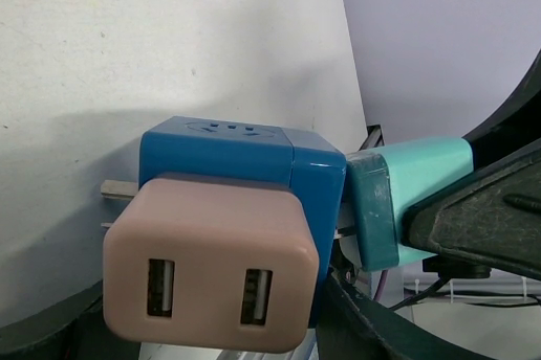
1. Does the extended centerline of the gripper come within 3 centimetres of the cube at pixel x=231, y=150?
No
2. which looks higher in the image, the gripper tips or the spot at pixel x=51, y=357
The gripper tips
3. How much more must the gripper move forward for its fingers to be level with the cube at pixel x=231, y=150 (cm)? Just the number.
0.5
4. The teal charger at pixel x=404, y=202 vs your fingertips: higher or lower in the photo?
Higher
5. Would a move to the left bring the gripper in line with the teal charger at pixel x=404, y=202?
No
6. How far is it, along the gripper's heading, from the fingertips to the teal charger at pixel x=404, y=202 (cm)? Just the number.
1.0
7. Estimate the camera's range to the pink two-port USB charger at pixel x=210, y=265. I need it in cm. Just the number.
8.2
